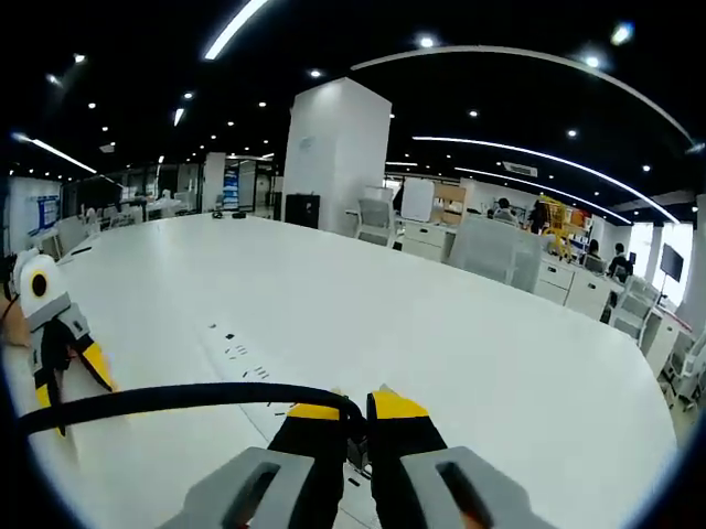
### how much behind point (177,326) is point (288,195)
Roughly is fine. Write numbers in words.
two hundred twenty-six centimetres

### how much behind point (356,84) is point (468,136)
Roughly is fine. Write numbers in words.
one hundred sixty-eight centimetres

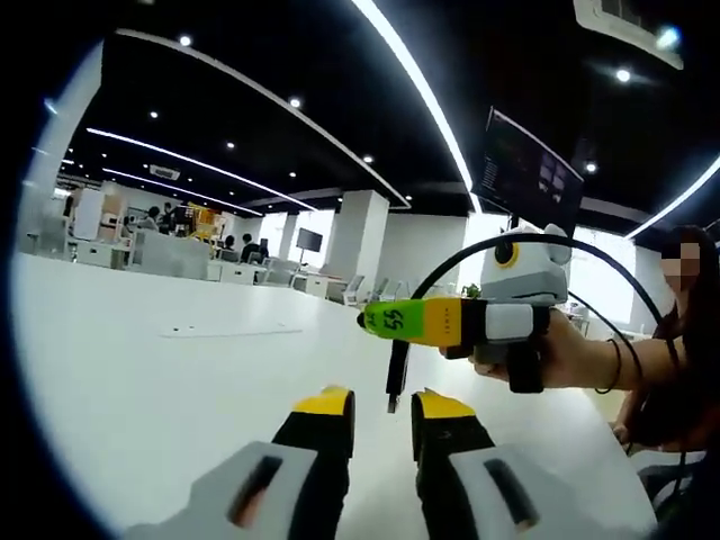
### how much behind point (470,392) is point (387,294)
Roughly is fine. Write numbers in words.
four hundred thirty-six centimetres

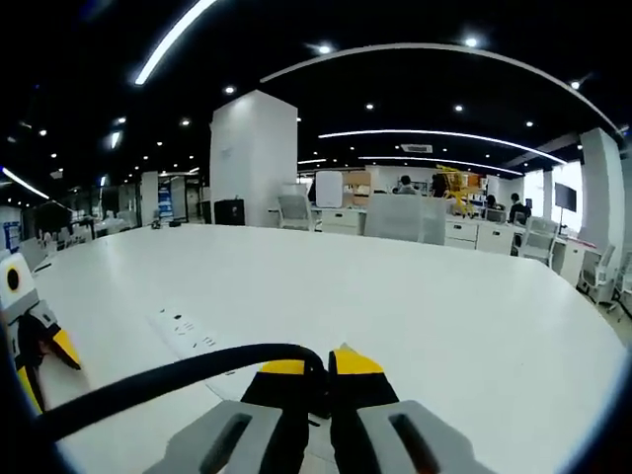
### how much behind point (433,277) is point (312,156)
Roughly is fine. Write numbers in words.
five hundred sixteen centimetres

